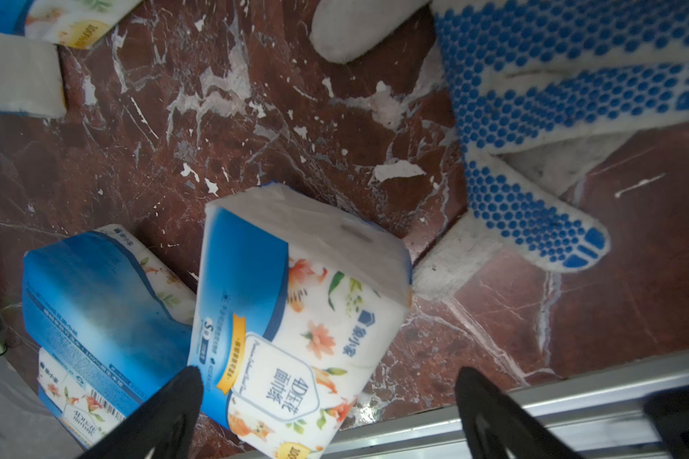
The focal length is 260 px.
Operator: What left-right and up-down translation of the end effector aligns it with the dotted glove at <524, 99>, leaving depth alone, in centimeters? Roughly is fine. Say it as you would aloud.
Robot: right eight centimetres / up nine centimetres
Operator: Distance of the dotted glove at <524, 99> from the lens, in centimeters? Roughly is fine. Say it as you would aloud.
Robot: ten centimetres
